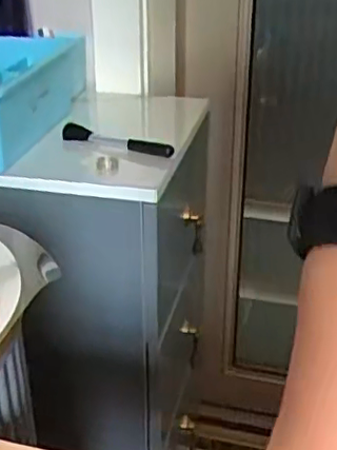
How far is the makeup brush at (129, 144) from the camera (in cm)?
63.1
